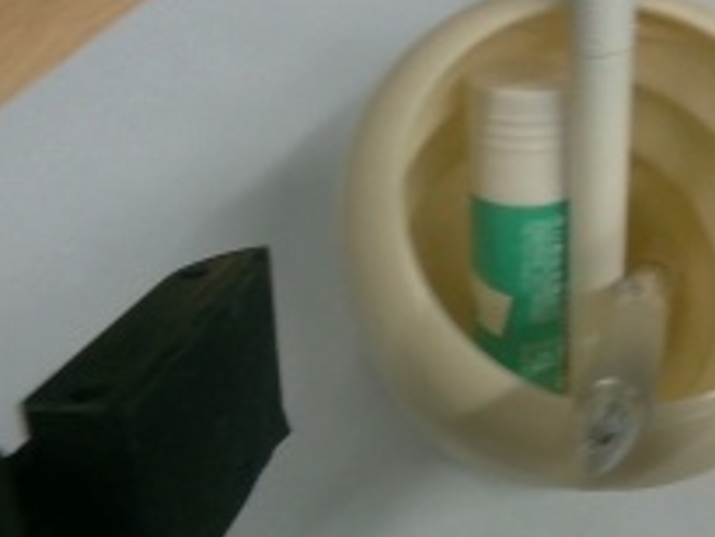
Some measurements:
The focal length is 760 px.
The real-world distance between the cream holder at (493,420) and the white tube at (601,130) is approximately 6 cm.
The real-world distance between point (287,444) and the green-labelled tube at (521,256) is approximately 10 cm.
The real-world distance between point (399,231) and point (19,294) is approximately 15 cm.
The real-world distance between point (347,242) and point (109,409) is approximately 8 cm.
